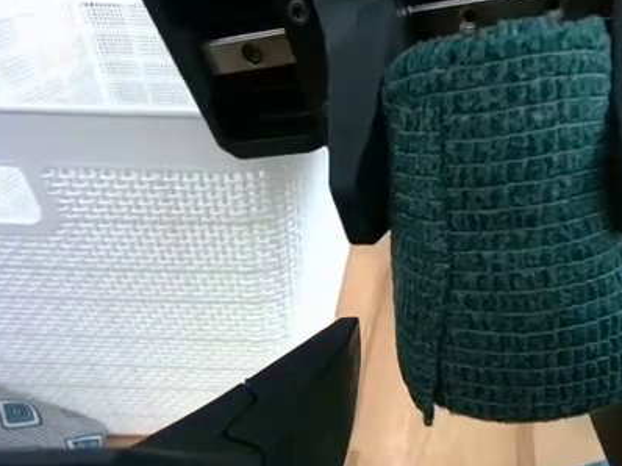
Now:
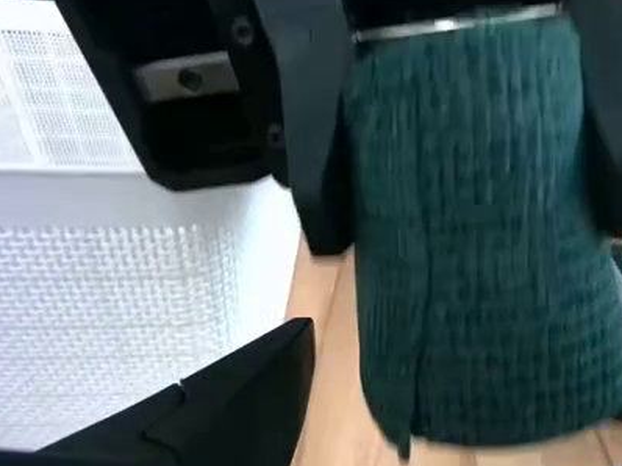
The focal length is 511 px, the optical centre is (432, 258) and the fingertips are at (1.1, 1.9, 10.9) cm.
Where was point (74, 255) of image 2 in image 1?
[150, 198]
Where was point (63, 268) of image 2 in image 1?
[140, 211]
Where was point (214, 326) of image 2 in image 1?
[278, 275]
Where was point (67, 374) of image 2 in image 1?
[143, 317]
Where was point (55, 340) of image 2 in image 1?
[132, 282]
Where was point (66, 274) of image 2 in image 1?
[142, 217]
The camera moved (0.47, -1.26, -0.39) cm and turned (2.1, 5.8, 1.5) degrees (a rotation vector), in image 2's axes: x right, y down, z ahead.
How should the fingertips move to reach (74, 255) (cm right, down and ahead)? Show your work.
Same point in image 1: (150, 198)
Lens distortion: small
Corrected for the turn = (150, 198) rotated by (-2.1, -5.8, -1.5) degrees = (78, 222)
Parallax in y = 222 - 255 = -33 px
Pixels from centre = 222 - 258 = -36 px
Depth = (focal length · move down - pixels from centre · move ahead) / parallax = (511 · (-1.26) - (-36) · (-0.39)) / (-33) = (-643.86 - 14.04) / (-33) = -657.9 / (-33) = 19.9 cm
Right of the camera ≈ -14.1 cm
Down from the camera ≈ -0.1 cm
From the fingertips = (right, down, depth) - fingertips = (-14.1, -0.1, 19.9) - (1.1, 1.9, 10.9) = (-15.2, -2.0, 9.0) cm
Between the fingers? no
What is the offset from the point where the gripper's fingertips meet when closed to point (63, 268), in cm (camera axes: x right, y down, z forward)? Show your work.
Same point in image 1: (140, 211)
Lens distortion: small
Corrected for the turn = (140, 211) rotated by (-2.1, -5.8, -1.5) degrees = (67, 236)
Parallax in y = 236 - 268 = -32 px
Pixels from centre = 236 - 258 = -22 px
Depth = (focal length · move down - pixels from centre · move ahead) / parallax = (511 · (-1.26) - (-22) · (-0.39)) / (-32) = (-643.86 - 8.58) / (-32) = -652.44 / (-32) = 20.4 cm
Right of the camera ≈ -14.9 cm
Down from the camera ≈ 0.4 cm
From the fingertips = (right, down, depth) - fingertips = (-14.9, 0.4, 20.4) - (1.1, 1.9, 10.9) = (-16.0, -1.5, 9.5) cm
Between the fingers? no
